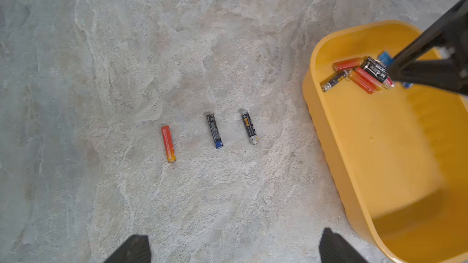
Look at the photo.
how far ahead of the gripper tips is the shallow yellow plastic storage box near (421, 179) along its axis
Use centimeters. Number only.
17
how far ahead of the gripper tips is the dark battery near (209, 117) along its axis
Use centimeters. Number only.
20
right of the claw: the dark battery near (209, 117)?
No.
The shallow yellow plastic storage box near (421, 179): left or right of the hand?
right
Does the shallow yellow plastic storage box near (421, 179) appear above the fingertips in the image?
Yes.
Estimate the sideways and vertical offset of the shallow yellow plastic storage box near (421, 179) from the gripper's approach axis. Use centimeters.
right 23, down 13
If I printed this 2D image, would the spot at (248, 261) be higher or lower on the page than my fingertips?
Lower.
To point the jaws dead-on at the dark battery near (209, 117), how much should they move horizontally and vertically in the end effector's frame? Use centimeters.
left 4, down 6
